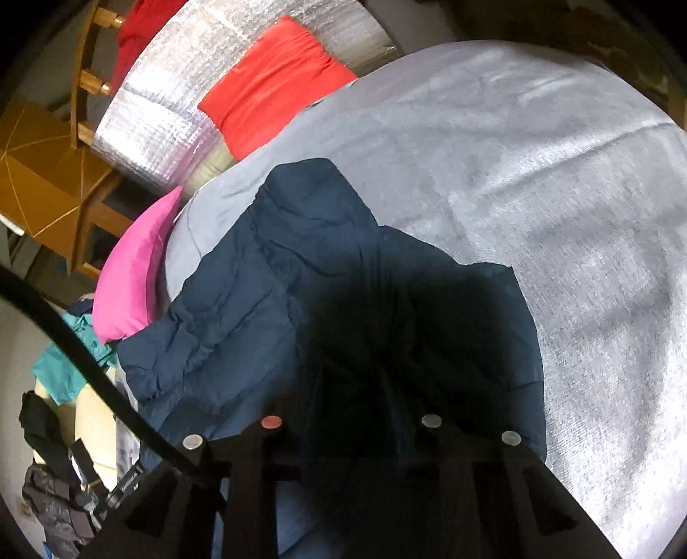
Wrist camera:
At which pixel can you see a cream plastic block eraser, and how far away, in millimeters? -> I don't see any cream plastic block eraser in this image.
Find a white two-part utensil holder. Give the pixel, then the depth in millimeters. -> I can't answer that: there isn't a white two-part utensil holder in the photo.
